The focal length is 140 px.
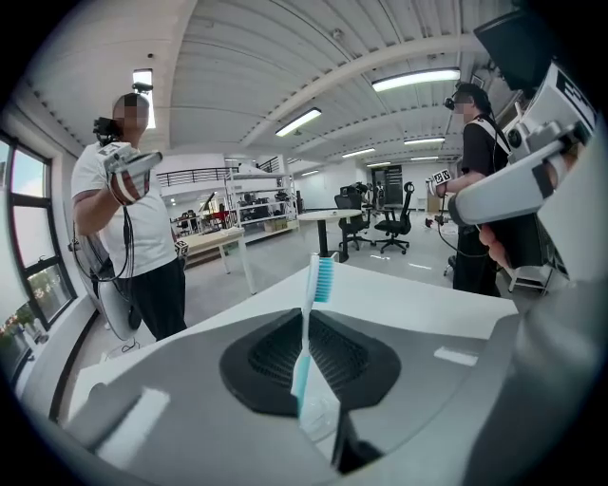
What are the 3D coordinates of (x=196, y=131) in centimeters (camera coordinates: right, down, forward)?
(-229.9, -235.6, 220.8)

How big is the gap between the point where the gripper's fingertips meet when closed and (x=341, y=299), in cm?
25.2

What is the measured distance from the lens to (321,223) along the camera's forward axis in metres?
2.093

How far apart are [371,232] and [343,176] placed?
284.6 cm

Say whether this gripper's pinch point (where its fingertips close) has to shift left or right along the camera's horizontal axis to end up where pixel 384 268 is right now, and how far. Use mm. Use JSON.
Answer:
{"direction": "right", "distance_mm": 1147}

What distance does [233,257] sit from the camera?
9.457ft

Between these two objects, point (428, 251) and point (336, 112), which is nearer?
point (428, 251)

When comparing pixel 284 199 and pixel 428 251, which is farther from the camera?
pixel 284 199

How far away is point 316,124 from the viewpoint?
119.32 inches

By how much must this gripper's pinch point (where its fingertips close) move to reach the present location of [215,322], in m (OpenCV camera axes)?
(-0.220, 0.146, 0.177)

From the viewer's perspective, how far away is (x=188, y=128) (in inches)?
78.51

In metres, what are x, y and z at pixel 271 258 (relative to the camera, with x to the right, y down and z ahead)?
(-0.588, 0.347, 2.625)

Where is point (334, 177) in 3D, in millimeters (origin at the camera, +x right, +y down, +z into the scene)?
(1248, -2458, 5219)

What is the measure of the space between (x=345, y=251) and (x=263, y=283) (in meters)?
1.371

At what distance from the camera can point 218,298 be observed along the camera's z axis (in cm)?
156.5

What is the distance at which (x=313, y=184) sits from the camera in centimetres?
551.1

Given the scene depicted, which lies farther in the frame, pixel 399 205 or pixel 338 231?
pixel 399 205

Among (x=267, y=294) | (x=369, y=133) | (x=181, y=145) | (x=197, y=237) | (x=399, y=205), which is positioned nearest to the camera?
(x=267, y=294)

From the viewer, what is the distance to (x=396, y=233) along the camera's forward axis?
2.215 m

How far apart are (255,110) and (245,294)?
3224mm

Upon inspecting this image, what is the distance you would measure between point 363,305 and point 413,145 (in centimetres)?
666.7

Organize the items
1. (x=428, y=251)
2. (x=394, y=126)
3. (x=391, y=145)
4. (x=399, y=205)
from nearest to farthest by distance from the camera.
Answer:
(x=428, y=251) < (x=394, y=126) < (x=391, y=145) < (x=399, y=205)

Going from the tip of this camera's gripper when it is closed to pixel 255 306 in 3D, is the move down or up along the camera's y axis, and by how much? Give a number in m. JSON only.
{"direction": "down", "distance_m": 0.118}

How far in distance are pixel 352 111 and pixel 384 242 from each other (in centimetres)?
294.5

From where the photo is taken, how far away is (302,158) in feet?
15.599

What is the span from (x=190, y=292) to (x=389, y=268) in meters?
2.854

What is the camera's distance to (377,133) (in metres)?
3.425
